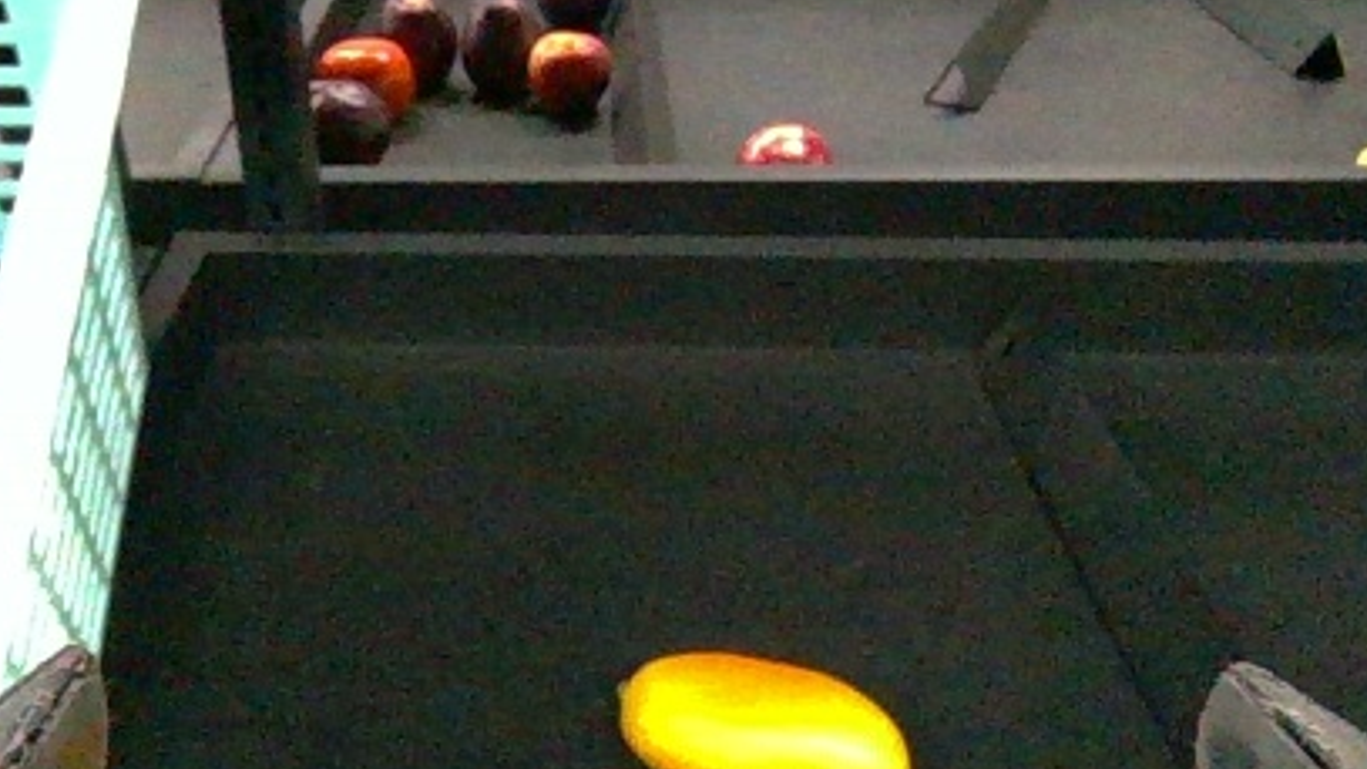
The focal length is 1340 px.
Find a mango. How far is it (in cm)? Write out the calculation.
Position in the image: (760, 733)
Endpoints: (619, 711), (908, 756)
Apparent size = sqrt((908 - 619)^2 + (756 - 711)^2) = 292 px
Actual size: about 12.5 cm
Depth = focal length * actual size / apparent size = 1340 * 12.5 / 292 = 57.4 cm
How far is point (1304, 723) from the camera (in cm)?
9.0
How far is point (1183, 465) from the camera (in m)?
0.763
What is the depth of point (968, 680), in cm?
63.1
